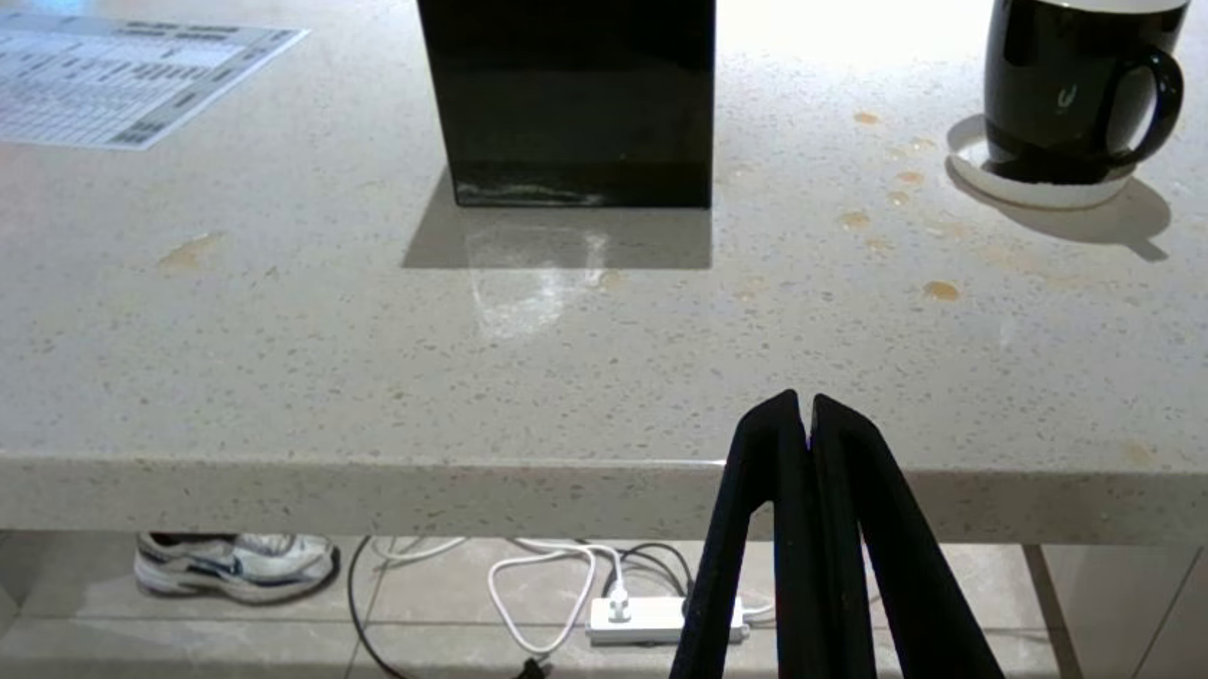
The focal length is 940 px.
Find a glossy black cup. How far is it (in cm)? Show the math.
Position in the image: (1086, 72)
Edge pixels: (987, 65), (1182, 79)
Size in pixels = √((1182 - 987)² + (79 - 65)²) = 196 px
Physical size ≈ 9.4 cm
Depth = focal length · physical size / size in pixels = 940 · 9.4 / 196 = 45.1 cm
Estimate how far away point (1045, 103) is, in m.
0.465
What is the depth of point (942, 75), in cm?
63.0
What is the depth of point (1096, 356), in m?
0.397
